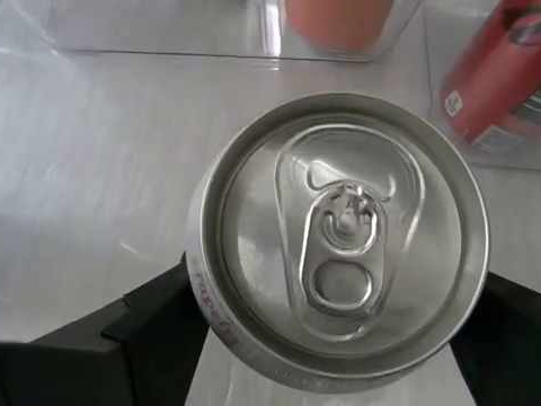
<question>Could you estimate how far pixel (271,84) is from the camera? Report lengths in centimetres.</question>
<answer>23.1 cm.</answer>
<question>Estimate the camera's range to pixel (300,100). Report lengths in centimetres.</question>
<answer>7.9 cm.</answer>
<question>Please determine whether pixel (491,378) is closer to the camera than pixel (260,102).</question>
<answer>Yes.</answer>
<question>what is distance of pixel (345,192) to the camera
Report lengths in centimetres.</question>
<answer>7.5 cm.</answer>
